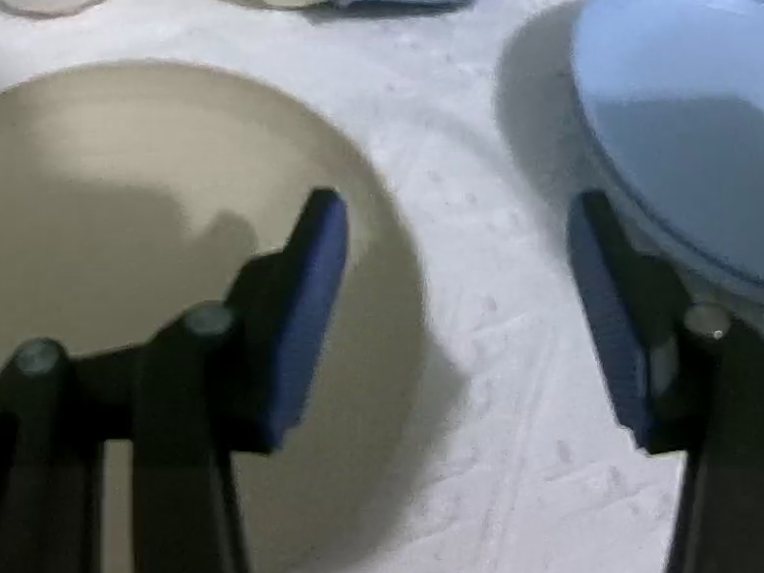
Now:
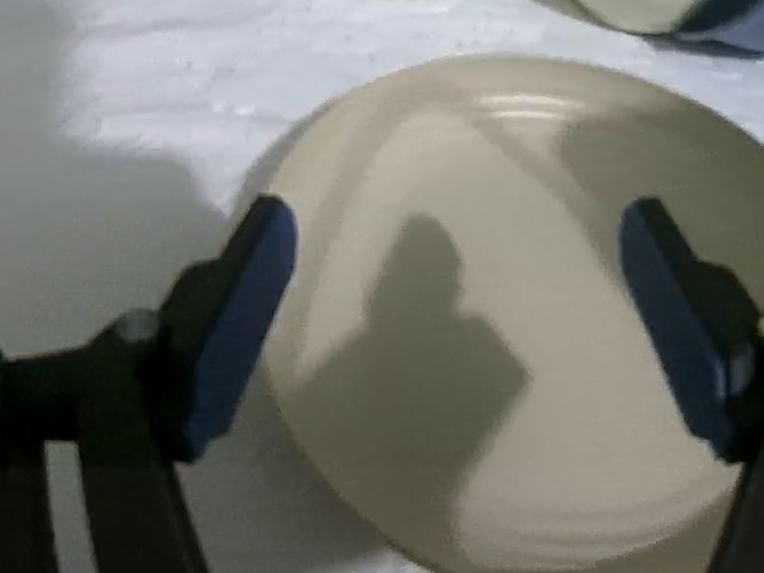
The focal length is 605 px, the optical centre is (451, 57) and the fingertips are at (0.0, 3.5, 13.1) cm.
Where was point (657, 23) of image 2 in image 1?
out of view
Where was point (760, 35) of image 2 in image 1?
out of view
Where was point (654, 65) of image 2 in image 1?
[298, 42]
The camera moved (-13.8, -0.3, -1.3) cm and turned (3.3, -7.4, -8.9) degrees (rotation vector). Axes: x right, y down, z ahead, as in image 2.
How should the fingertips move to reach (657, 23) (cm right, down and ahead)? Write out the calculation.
In image 1: out of view, so can't triangulate
Depth by eye ~ 30.3 cm
Right of the camera ~ 10.8 cm
Down from the camera ~ -1.8 cm
Offset = (right, down, depth) - fingertips = (10.8, -1.8, 30.3) - (0.0, 3.5, 13.1) = (10.8, -5.3, 17.2) cm
Between the fingers? no
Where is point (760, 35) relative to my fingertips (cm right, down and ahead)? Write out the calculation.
In image 1: out of view, so can't triangulate
Depth by eye ~ 27.6 cm
Right of the camera ~ 15.6 cm
Down from the camera ~ -1.1 cm
Offset = (right, down, depth) - fingertips = (15.6, -1.1, 27.6) - (0.0, 3.5, 13.1) = (15.6, -4.6, 14.5) cm
Between the fingers? no
